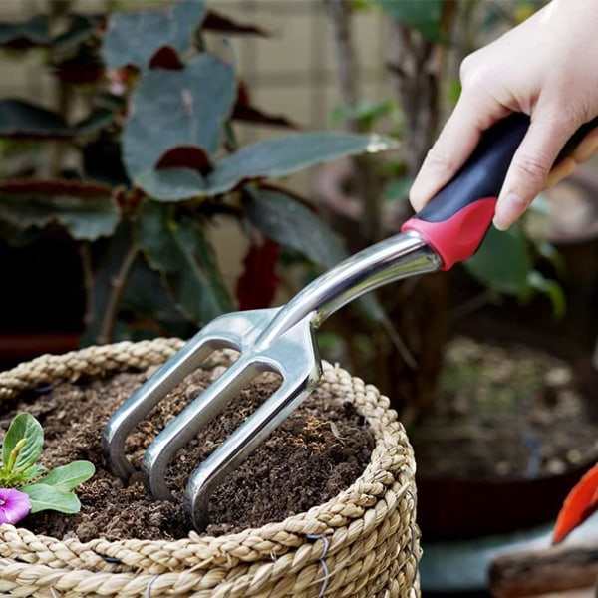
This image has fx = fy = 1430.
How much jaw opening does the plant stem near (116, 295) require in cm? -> 0.8 cm
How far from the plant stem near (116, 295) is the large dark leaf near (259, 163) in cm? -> 13.0 cm
